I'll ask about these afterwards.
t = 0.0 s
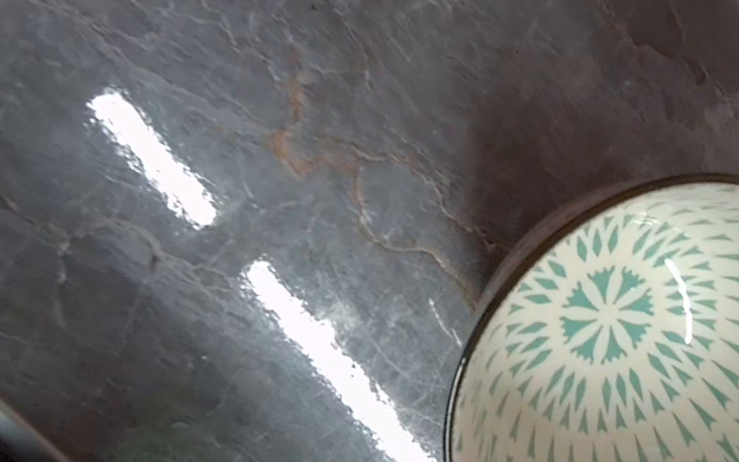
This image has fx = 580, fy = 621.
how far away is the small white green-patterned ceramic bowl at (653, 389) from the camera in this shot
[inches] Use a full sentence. The small white green-patterned ceramic bowl at (653, 389) sits about 7.4 in away.
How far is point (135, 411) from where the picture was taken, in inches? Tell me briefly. The depth is 8.1 in.
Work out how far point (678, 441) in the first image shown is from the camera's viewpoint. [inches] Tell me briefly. 7.0 in from the camera.
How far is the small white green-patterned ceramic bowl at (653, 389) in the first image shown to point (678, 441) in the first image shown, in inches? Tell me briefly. approx 0.7 in
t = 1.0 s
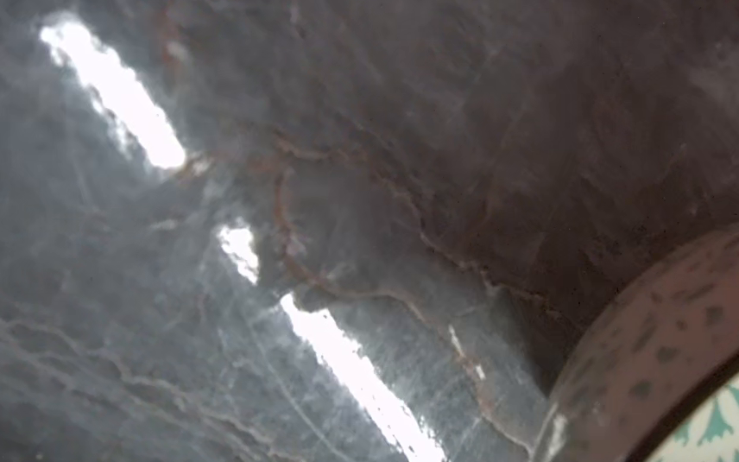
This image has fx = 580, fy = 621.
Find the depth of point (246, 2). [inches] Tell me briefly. 4.1 in from the camera.
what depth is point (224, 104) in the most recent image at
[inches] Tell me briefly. About 4.3 in from the camera.
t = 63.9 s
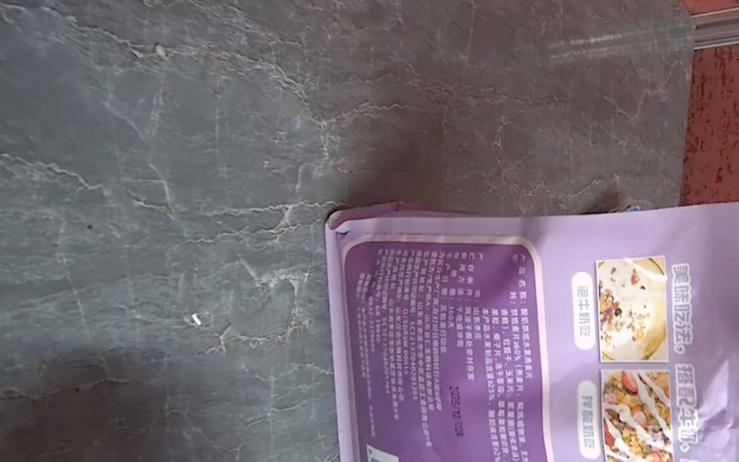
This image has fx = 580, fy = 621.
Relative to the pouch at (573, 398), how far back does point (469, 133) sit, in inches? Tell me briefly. 6.0 in.
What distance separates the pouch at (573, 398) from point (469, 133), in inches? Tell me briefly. About 7.8 in.
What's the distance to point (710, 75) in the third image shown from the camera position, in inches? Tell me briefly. It's 27.5 in away.
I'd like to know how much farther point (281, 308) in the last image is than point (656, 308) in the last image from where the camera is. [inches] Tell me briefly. It's 3.5 in deeper.
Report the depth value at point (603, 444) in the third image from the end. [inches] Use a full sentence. Point (603, 444) in the third image from the end sits about 7.4 in away.
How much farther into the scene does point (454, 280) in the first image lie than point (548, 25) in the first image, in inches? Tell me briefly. Around 1.0 in, I think.
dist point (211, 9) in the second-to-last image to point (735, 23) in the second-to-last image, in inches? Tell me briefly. Close to 3.8 in.
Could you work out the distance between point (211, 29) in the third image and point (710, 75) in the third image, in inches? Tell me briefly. Straight line: 27.0 in.
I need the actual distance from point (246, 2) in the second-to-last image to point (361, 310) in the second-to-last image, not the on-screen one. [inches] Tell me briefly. About 2.3 in, straight-line.
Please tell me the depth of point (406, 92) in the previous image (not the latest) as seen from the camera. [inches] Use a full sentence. The camera is 4.3 in from point (406, 92) in the previous image (not the latest).
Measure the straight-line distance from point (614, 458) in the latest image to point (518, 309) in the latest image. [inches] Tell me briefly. About 2.7 in, straight-line.
